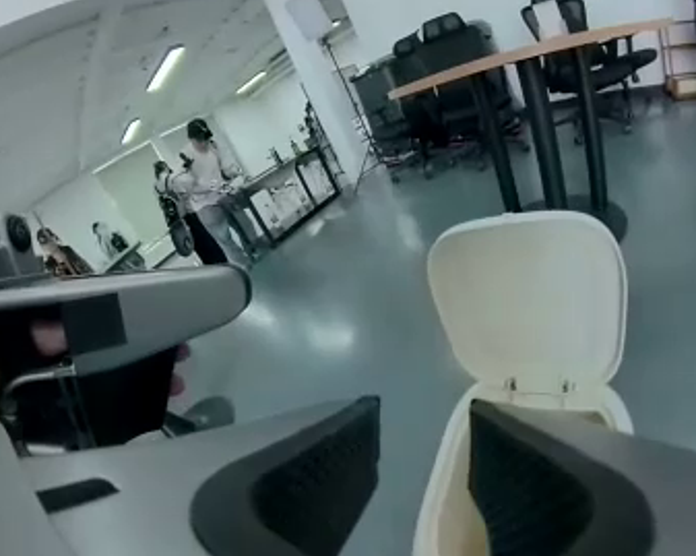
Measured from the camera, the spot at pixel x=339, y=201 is 287.5 centimetres away.
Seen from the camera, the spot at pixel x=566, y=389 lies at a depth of 28.7 centimetres.
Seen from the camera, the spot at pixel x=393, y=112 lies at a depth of 249.5 centimetres.
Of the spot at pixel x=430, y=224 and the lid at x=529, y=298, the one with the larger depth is the spot at pixel x=430, y=224.
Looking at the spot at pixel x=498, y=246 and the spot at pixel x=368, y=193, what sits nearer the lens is the spot at pixel x=498, y=246.
